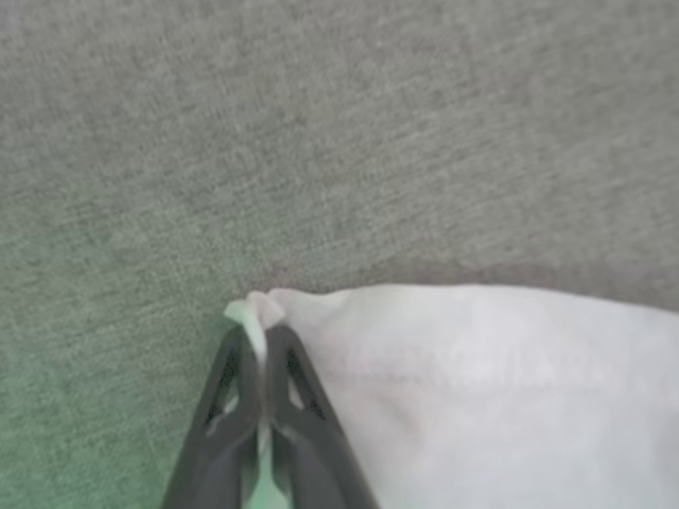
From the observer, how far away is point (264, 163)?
10.0cm

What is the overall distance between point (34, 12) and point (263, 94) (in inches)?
1.81

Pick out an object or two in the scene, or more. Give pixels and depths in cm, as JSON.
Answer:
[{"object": "white sleeve", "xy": [598, 469], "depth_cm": 11.6}]

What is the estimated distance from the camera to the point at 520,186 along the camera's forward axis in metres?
0.112

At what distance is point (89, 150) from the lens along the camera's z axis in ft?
0.304

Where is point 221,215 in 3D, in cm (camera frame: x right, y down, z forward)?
(-2.3, -0.8, 9.8)

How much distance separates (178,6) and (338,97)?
0.116 ft

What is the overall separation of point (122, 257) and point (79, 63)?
0.038m

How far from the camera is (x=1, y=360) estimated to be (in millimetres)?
89

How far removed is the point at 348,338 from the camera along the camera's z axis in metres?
0.103

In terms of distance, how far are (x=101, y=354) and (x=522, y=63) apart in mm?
103

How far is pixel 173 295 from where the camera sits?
0.316 ft

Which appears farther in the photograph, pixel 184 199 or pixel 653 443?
pixel 653 443

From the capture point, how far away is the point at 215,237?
3.86 inches

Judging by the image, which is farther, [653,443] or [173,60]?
[653,443]

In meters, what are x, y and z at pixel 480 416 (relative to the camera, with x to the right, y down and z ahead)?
(0.028, 0.033, 0.110)

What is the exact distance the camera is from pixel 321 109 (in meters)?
0.103
